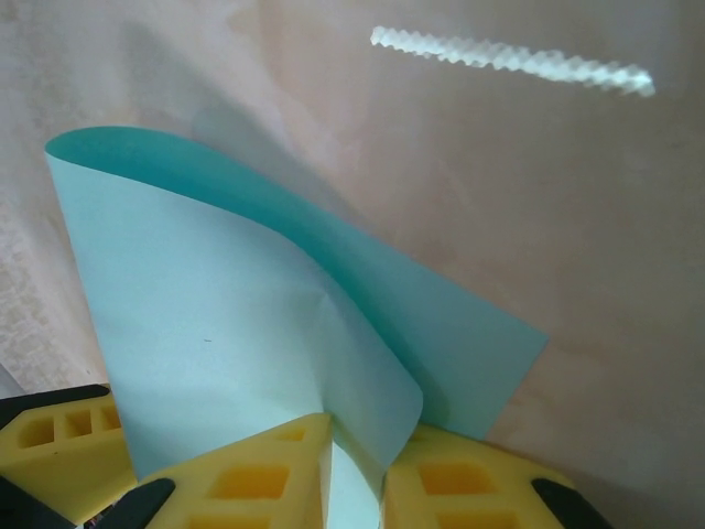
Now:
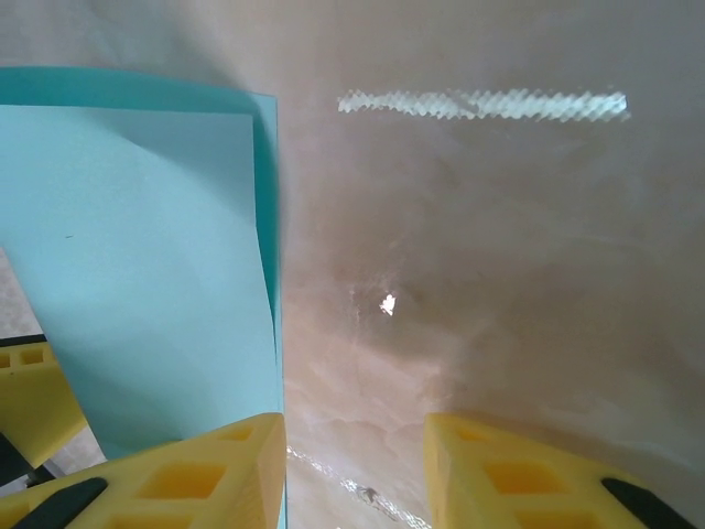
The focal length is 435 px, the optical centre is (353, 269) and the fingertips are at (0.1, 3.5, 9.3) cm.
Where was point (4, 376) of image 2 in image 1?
[47, 456]
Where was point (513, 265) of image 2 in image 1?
out of view
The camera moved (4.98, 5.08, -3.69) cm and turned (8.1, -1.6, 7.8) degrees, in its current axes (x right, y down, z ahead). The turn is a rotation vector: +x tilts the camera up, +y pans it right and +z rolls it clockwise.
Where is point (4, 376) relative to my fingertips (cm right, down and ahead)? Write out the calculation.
In image 1: (47, 456)
Lens distortion: small
Corrected for the turn = (47, 456) rotated by (-8.1, 1.6, -7.8) degrees = (75, 573)
Shift in y = 573 − 376 = 197 px
Pixels from centre = 573 − 269 = 304 px
Depth = (focal length × move down − pixels from centre × move ahead) / shift = (435 × 5.08 − 304 × (-3.69)) / 197 = (2209.8 − (-1121.76)) / 197 = 3331.56 / 197 = 16.9 cm
Right of the camera = (x − centre x) × depth / focal length = (4 − 353) × 16.9 / 435 = -13.6 cm
Down from the camera = (y − centre y) × depth / focal length = (376 − 269) × 16.9 / 435 = 4.2 cm
Offset = (right, down, depth) − fingertips = (-13.6, 4.2, 16.9) − (0.1, 3.5, 9.3) = (-13.7, 0.7, 7.6) cm
If I closed now, would that point be between the fingertips? no
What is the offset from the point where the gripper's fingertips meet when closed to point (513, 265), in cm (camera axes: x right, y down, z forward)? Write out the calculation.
In image 1: out of view, so can't triangulate
Depth ≈ 7.4 cm
Right of the camera = (x − centre x) × depth / focal length = (513 − 353) × 7.4 / 435 = 2.7 cm
Down from the camera = (y − centre y) × depth / focal length = (265 − 269) × 7.4 / 435 = -0.1 cm
Offset = (right, down, depth) − fingertips = (2.7, -0.1, 7.4) − (0.1, 3.5, 9.3) = (2.6, -3.6, -1.9) cm
If I closed now, would that point be between the fingertips? no
